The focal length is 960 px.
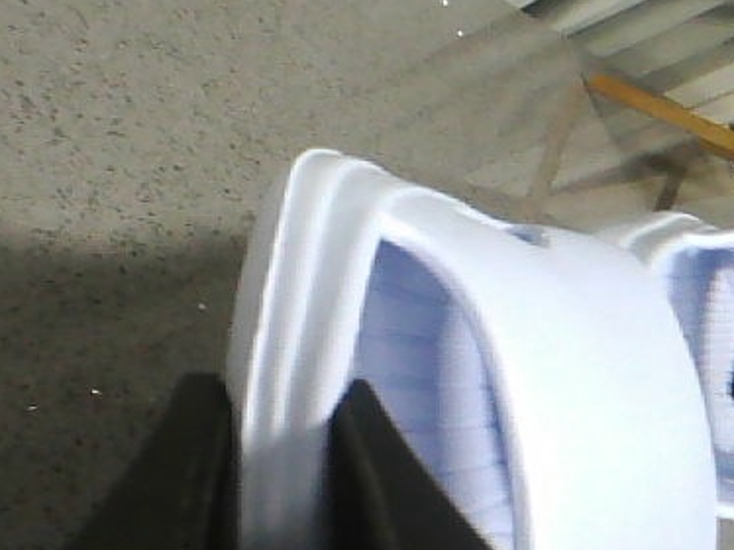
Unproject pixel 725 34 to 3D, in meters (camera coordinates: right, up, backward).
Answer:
(0.418, 0.284, -1.165)

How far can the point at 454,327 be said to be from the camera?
6.14 inches

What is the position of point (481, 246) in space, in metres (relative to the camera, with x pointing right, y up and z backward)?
(0.016, 0.004, -0.141)

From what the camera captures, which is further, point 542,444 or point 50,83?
point 50,83

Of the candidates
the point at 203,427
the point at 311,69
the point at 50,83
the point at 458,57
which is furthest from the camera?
the point at 458,57

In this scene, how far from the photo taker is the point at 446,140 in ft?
2.104

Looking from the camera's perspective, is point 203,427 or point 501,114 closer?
point 203,427

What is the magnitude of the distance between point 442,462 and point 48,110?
0.234 metres

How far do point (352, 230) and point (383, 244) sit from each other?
0.080 ft

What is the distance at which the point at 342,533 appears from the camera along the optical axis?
0.313 ft

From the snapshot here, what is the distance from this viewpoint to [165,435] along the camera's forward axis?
9.6 cm

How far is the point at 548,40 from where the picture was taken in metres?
0.947

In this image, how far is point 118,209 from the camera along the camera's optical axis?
34.9 centimetres

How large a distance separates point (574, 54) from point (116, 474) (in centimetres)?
81.3

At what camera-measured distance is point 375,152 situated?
0.548 m

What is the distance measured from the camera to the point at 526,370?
0.438 ft

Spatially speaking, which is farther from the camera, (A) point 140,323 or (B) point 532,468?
(A) point 140,323

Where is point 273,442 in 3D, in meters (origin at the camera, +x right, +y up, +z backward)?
(-0.010, -0.017, -0.101)

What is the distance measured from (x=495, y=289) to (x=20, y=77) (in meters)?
0.246

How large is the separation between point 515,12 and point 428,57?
25.5 cm

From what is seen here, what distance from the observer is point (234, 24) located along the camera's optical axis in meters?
0.462

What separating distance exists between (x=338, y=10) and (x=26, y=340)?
1.115 feet

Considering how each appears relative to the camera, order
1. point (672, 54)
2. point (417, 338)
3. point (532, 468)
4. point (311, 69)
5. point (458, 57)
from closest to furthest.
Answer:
point (532, 468), point (417, 338), point (311, 69), point (458, 57), point (672, 54)
